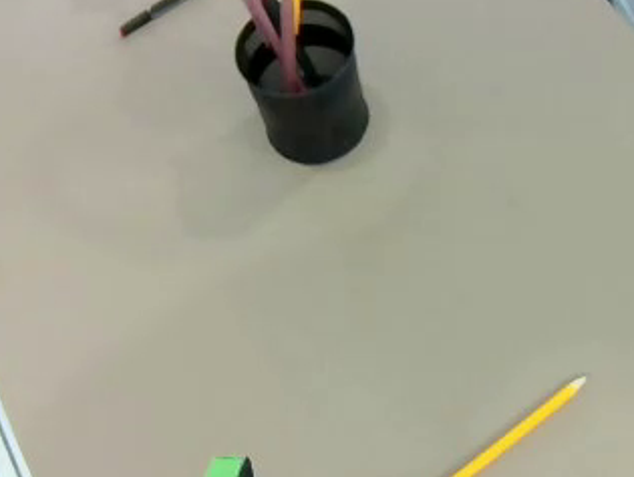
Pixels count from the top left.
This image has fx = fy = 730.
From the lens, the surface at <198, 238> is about 21.8 in away.
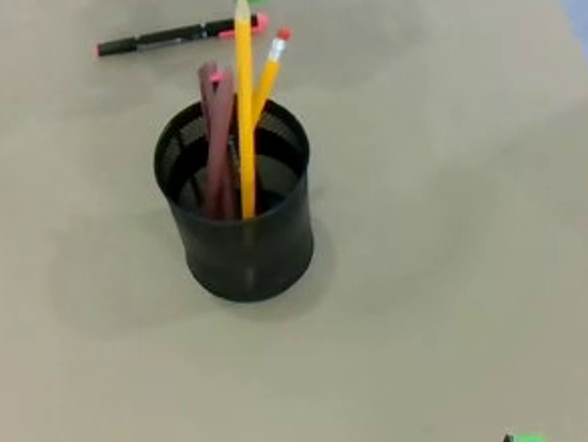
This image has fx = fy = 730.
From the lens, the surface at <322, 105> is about 20.4 in away.
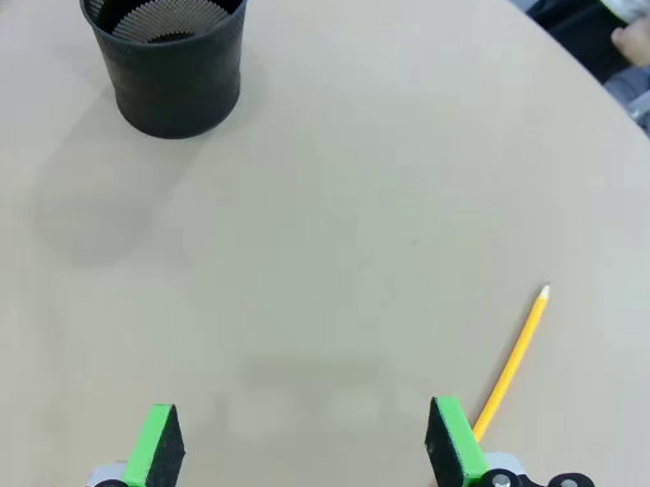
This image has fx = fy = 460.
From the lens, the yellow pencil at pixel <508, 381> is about 11.0 in away.
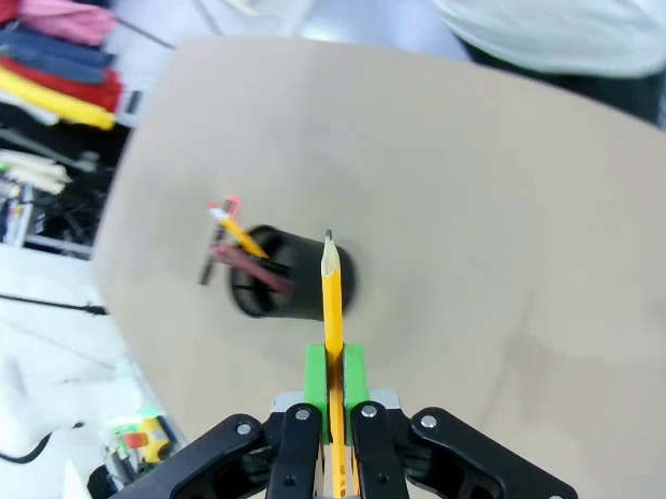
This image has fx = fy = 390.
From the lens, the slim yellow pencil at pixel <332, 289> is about 5.7 in away.
